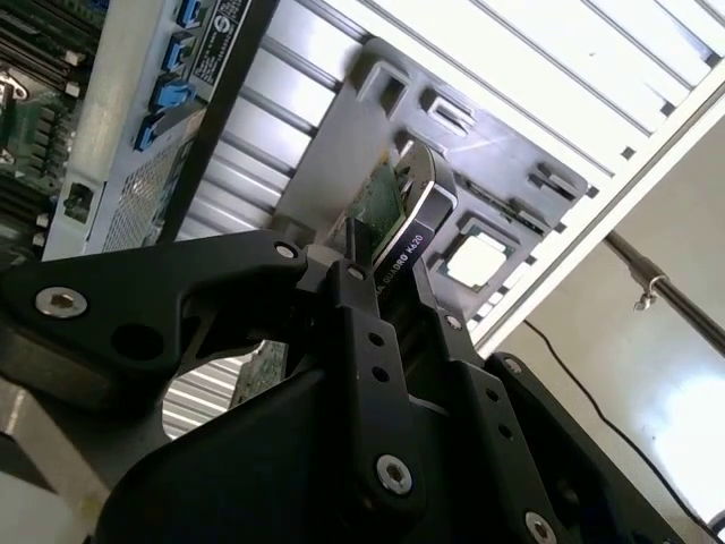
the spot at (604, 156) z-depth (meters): 0.368
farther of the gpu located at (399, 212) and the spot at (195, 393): spot at (195, 393)
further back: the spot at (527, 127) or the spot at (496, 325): spot at (496, 325)
